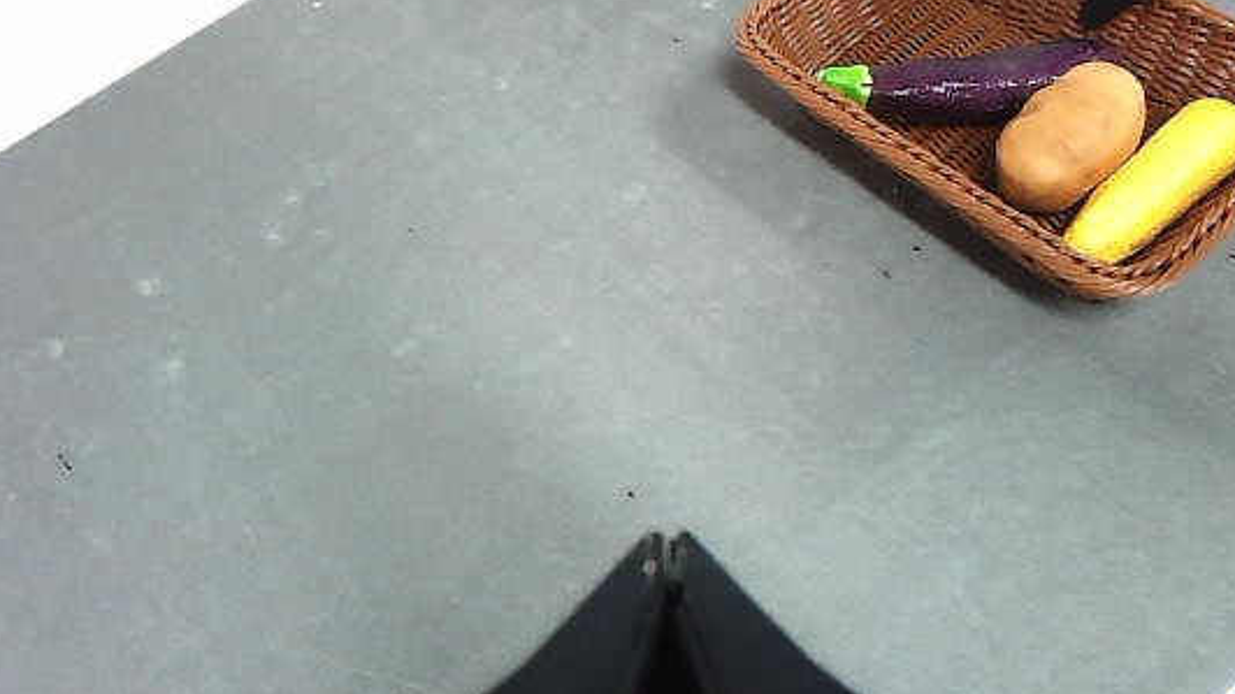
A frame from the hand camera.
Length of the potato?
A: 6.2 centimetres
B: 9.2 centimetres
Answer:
B: 9.2 centimetres
